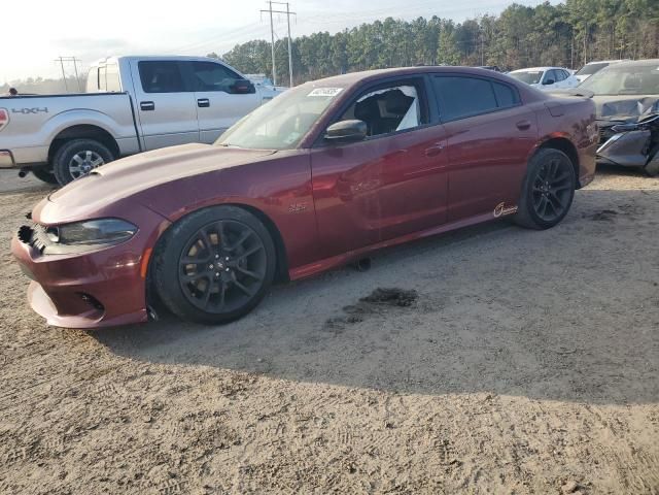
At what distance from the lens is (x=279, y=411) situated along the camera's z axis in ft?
8.41

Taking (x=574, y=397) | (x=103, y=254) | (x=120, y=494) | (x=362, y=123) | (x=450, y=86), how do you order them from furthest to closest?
(x=450, y=86)
(x=362, y=123)
(x=103, y=254)
(x=574, y=397)
(x=120, y=494)

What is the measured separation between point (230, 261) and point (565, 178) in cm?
346

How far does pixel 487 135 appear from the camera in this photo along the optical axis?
4.48 meters

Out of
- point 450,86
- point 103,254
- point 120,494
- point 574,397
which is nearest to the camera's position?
point 120,494

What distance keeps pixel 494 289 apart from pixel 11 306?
3.56 m

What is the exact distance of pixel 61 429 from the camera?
2.50 meters

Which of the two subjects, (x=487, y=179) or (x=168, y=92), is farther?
(x=168, y=92)

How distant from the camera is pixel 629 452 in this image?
2.18m

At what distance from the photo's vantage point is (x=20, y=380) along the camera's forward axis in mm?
2953

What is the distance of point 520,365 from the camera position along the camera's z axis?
2.83 meters

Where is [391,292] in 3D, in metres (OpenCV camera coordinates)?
(0.45, 0.33, 3.87)

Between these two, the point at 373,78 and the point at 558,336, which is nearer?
the point at 558,336

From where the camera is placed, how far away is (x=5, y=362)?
314 centimetres

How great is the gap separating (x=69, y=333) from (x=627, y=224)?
5.00 metres

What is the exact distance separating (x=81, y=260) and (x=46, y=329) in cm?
86

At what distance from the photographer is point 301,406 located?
2.60 meters

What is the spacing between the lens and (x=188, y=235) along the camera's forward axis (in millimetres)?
3246

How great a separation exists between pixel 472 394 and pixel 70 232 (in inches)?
95.7

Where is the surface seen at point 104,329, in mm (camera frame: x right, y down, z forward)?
(-1478, 538, 3498)

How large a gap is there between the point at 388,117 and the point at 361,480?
284cm

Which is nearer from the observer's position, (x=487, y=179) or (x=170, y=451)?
(x=170, y=451)

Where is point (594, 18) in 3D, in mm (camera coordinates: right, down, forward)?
(27247, -23544, 54719)
